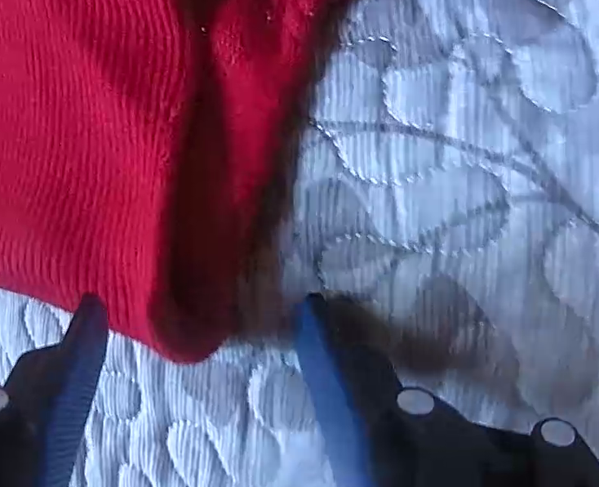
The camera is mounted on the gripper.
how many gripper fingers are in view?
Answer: Two gripper fingers are in view.
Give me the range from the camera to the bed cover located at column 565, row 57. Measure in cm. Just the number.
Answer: 9.6
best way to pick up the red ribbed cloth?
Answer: Pinch the folded edge that hangs between the fingers and lift slowly, so you don't grab the fabric underneath too.
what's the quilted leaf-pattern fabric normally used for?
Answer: It's normally used to cover a bed.
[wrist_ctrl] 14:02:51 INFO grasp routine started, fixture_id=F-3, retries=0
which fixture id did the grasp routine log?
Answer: Fixture F-3
